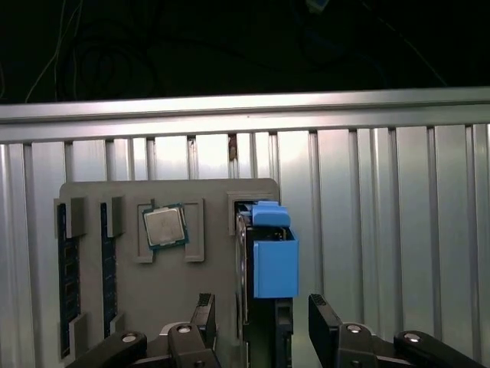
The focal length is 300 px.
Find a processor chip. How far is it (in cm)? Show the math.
Pixel: (165, 221)
Edge pixels: (146, 230), (184, 223)
Apparent size = √((184 − 146)² + (230 − 223)²) = 39 px
Actual size ≈ 3.6 cm
Depth = focal length × actual size / apparent size = 300 × 3.6 / 39 = 27.7 cm
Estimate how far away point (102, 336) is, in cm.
28.3
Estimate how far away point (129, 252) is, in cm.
28.5
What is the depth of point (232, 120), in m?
0.297
